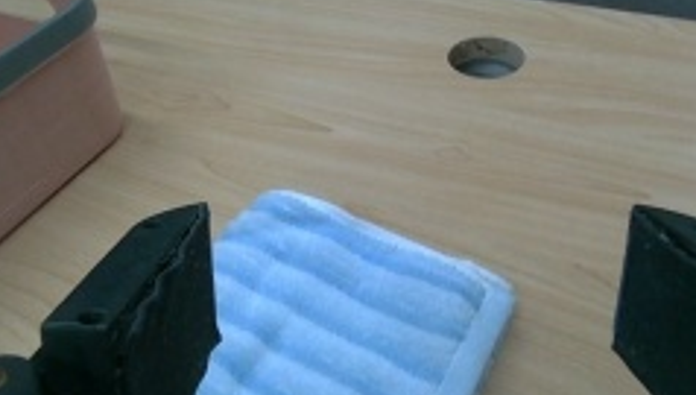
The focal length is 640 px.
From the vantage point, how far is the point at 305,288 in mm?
267

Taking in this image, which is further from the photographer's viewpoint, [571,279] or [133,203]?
[133,203]

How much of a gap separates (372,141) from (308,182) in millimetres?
46

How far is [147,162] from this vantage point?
366mm

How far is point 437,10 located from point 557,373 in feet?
0.966

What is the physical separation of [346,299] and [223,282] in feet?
0.173

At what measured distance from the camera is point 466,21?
0.444 metres

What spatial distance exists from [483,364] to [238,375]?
9.2 cm

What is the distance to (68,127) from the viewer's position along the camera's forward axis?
344mm

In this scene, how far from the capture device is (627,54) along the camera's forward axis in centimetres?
39.9

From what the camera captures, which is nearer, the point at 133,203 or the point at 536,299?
the point at 536,299

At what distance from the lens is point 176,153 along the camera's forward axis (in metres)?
0.369

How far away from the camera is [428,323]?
246 millimetres

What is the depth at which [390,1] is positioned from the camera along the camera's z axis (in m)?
0.475

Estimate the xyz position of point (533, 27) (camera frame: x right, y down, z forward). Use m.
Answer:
(0.127, -0.116, 0.432)

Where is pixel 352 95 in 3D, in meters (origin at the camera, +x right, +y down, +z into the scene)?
(0.003, -0.063, 0.394)

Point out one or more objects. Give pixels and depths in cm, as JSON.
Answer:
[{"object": "towel", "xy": [328, 337], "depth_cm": 25.0}]

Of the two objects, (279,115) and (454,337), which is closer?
(454,337)
